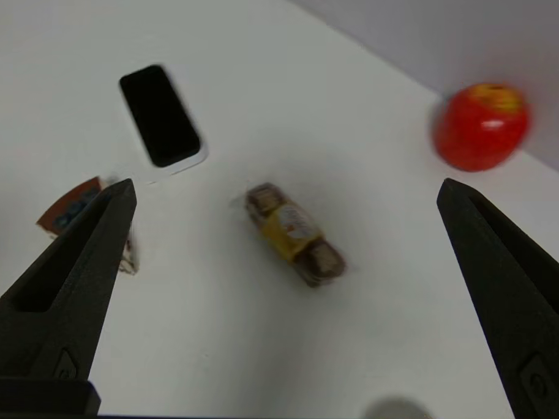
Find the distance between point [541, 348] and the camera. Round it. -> 8 centimeters
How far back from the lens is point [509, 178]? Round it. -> 43 centimeters
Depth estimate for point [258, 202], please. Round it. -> 38 centimeters
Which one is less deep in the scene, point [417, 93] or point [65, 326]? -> point [65, 326]
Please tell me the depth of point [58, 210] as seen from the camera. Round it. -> 35 centimeters
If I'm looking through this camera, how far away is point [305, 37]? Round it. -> 50 centimeters
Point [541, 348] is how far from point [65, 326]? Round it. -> 9 centimeters
